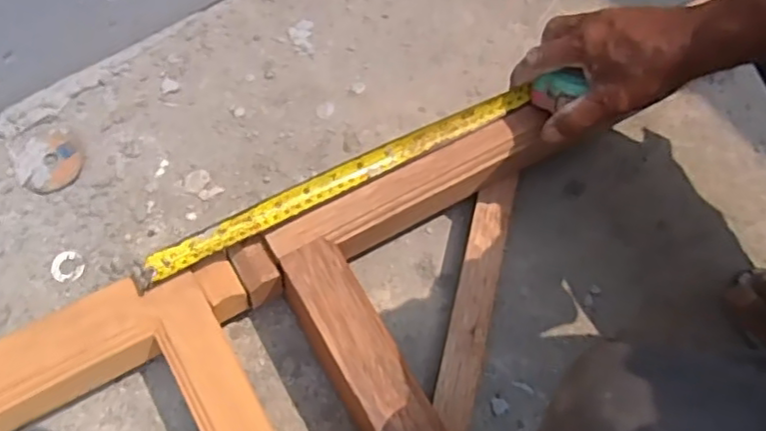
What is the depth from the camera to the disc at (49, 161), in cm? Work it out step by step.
Edges: (12, 161), (84, 161)
Physical size parallel to the image plane ≈ 7.2 cm
Apparent size = 84 - 12 = 72 px
Focal length ≈ 610 px
Depth = focal length · physical size / apparent size = 610 · 7.2 / 72 = 61.0 cm
